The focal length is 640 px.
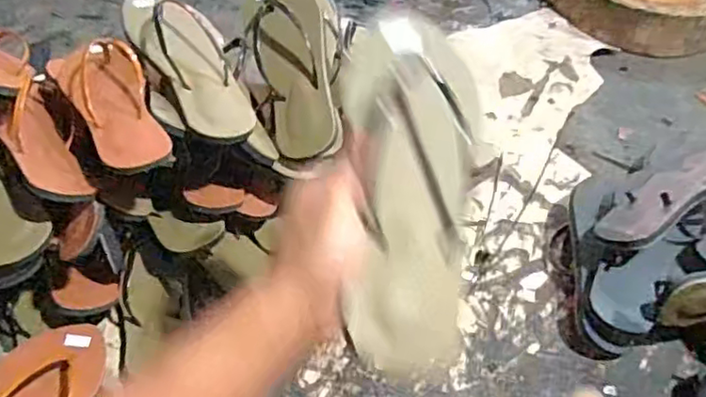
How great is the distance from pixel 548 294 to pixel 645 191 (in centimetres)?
16.6

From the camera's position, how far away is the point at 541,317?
2.451 feet

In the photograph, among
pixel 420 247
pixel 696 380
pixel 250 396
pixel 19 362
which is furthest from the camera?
pixel 696 380

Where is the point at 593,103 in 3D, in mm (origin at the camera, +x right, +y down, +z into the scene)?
(375, -148, 1007)

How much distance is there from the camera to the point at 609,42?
1.11 m

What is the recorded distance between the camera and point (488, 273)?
785mm

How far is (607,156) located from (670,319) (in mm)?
306

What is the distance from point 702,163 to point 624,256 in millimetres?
203

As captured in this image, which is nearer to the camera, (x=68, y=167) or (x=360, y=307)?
(x=360, y=307)

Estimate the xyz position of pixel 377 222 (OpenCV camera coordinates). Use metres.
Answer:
(0.015, 0.015, 0.394)

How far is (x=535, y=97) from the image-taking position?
1006 mm

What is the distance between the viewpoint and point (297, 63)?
0.74 metres

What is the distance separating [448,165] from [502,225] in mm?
446

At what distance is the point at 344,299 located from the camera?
14.73 inches

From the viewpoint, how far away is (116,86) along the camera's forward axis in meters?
0.68

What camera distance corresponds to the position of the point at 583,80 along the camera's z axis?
3.382 feet

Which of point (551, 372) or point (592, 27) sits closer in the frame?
point (551, 372)

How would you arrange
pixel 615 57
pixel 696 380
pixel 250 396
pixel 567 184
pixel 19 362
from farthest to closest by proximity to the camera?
pixel 615 57, pixel 567 184, pixel 696 380, pixel 19 362, pixel 250 396

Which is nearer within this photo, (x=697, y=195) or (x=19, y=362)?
(x=19, y=362)

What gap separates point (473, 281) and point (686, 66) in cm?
59.9

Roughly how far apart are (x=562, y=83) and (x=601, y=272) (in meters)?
0.42

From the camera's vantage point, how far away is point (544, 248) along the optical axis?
2.659ft

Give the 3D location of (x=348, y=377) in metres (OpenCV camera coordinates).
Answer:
(-0.005, 0.190, 0.680)
